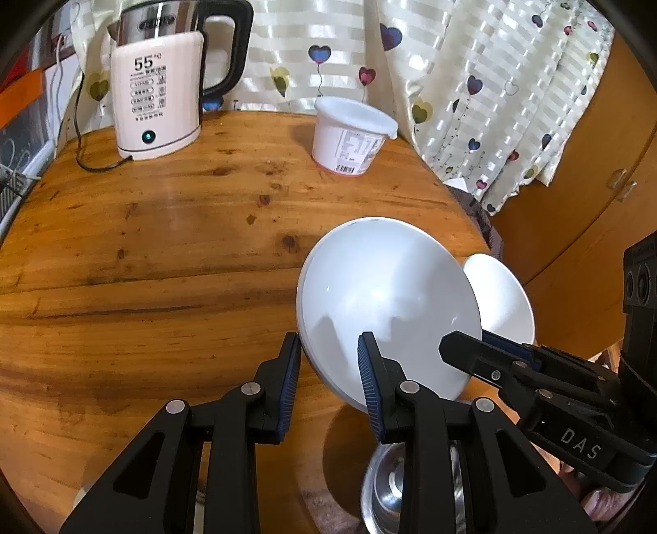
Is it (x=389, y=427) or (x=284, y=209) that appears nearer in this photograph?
(x=389, y=427)

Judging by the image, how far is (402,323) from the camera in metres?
0.166

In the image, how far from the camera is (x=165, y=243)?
0.205 meters

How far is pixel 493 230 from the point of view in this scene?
0.667 meters

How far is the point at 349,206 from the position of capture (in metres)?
0.303

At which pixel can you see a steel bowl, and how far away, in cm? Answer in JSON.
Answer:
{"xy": [386, 485], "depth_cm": 13.8}

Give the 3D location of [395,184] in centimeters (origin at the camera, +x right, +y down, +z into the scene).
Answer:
(10.8, -14.2, 36.8)

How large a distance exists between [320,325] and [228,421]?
0.080m

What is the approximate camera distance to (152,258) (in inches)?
7.62

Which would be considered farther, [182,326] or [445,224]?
[445,224]

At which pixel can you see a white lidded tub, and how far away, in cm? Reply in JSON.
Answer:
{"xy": [353, 136], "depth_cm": 27.9}

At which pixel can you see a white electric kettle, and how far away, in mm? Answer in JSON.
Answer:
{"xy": [156, 95], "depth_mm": 199}

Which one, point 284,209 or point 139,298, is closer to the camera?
point 139,298

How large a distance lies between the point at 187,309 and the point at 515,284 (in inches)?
12.78

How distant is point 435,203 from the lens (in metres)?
0.374

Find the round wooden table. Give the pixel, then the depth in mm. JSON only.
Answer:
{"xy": [164, 255], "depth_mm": 199}

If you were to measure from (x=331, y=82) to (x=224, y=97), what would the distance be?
0.234 metres

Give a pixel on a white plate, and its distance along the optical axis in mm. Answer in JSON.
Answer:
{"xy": [386, 296], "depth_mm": 169}

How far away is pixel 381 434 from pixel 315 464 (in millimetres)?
119

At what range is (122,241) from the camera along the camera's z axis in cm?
19.1

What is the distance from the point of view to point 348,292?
0.512 feet

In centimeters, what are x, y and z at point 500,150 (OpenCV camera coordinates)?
(58.7, -42.1, 62.6)
